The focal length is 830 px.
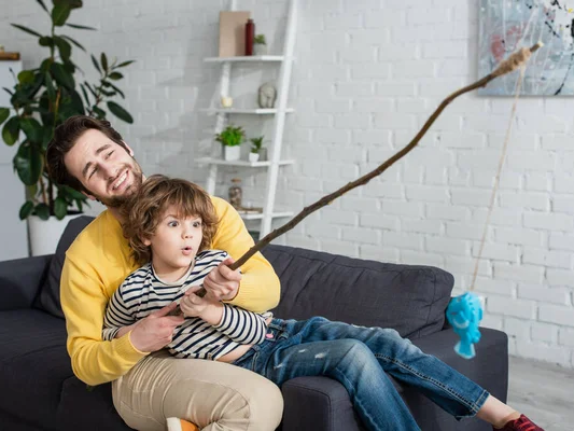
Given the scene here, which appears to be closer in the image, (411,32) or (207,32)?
(411,32)

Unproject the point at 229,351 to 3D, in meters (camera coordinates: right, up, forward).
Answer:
(-0.15, -0.35, 2.10)

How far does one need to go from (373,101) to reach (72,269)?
238 cm

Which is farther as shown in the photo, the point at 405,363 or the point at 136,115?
the point at 136,115

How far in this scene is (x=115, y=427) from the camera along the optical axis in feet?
7.20

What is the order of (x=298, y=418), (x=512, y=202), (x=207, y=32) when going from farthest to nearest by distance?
1. (x=207, y=32)
2. (x=512, y=202)
3. (x=298, y=418)

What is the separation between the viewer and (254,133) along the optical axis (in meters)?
4.75

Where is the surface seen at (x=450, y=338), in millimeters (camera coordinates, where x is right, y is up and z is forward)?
(473, -356, 2395)

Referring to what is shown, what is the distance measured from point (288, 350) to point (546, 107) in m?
2.08

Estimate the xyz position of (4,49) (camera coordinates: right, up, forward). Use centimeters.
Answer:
(-210, 124, 614)

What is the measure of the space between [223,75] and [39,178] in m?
1.27

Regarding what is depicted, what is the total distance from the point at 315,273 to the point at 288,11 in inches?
87.7

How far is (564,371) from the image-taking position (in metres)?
3.68

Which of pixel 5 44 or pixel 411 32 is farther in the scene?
pixel 5 44

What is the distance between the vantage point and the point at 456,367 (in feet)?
7.51

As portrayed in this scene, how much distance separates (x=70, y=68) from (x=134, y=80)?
1.94 ft

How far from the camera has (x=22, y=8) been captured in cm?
596

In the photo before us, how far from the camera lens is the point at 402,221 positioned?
4.15 meters

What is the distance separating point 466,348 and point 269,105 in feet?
10.4

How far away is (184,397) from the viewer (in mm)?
1970

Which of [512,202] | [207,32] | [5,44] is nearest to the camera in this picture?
[512,202]

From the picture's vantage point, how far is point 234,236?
228 centimetres

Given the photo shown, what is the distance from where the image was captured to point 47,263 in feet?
11.4
